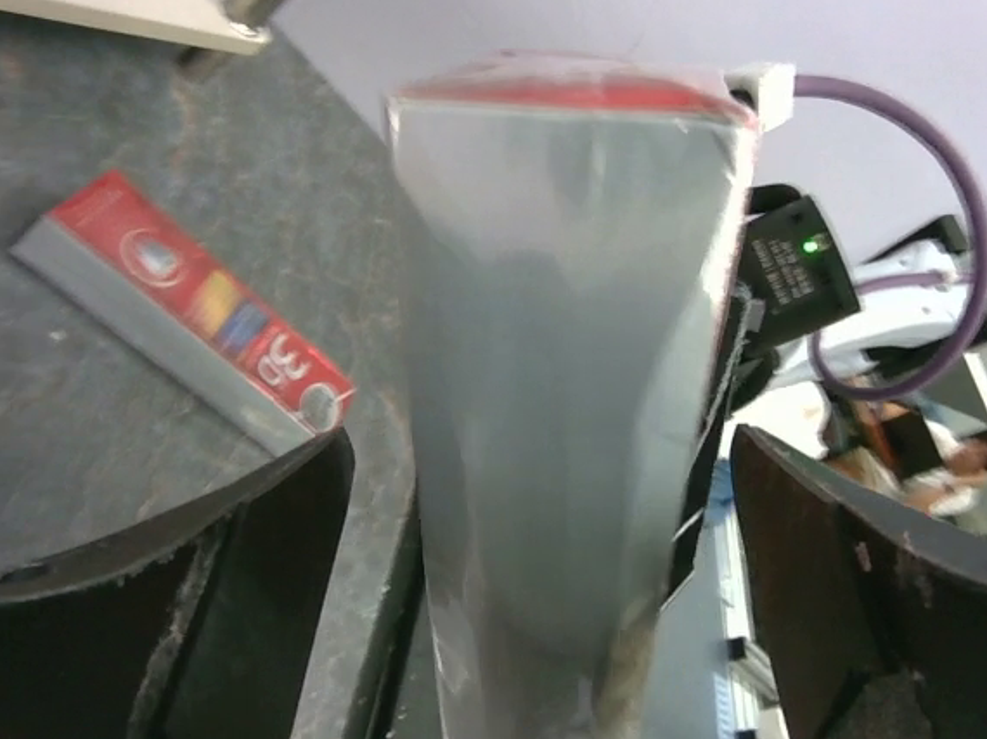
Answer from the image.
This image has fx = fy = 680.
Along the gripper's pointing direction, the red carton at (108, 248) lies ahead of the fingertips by nineteen centimetres.
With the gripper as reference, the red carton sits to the left.
